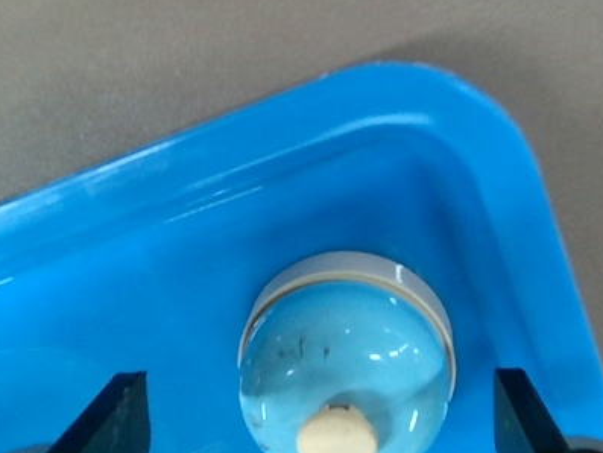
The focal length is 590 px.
The left/right gap between the gripper fingers and the blue tray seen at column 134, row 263 measures 2.3 inches to the left.
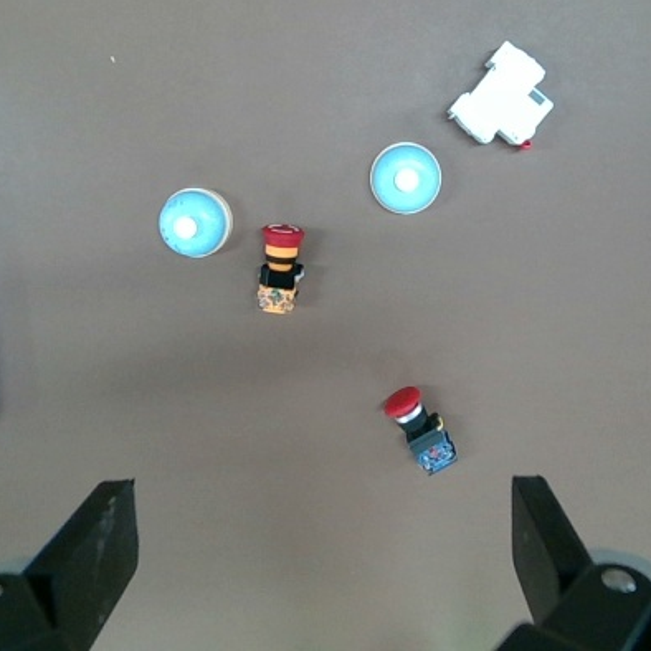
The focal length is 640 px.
The left/right gap between the gripper fingers and the blue dome seen at column 194, row 217 measures 5.3 inches to the left.
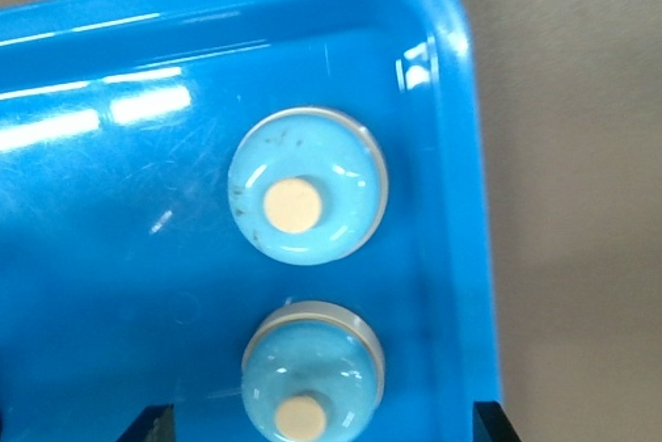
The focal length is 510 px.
The left/right gap between the gripper fingers and the blue tray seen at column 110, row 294 measures 4.1 inches to the left.
